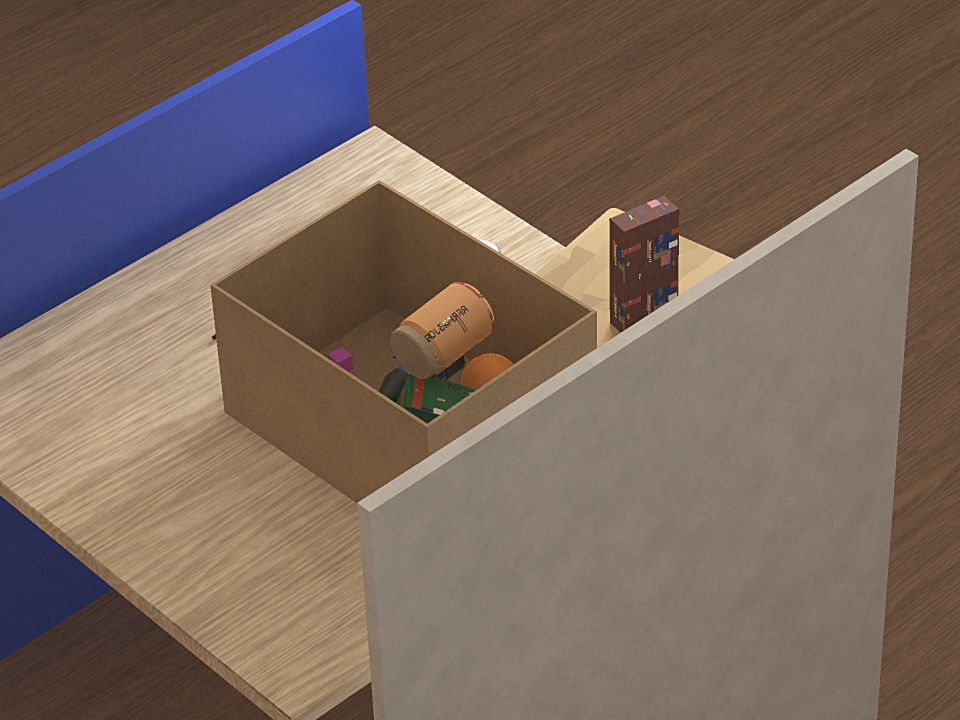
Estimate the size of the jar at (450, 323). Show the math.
Real size: about 13.5 cm
Opposite edges: (400, 363), (483, 298)
Apparent size = sqrt((483 - 400)^2 + (363 - 298)^2) = 105 px
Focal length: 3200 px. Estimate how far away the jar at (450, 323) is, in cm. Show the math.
Depth = focal length * real size / apparent size = 3200 * 13.5 / 105 = 411.4 cm
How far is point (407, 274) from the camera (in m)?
4.326
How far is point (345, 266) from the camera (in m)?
4.295
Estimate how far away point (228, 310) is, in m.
4.112
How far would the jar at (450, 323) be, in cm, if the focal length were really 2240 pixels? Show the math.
Depth = focal length * real size / apparent size = 2240 * 13.5 / 105 = 288.0 cm
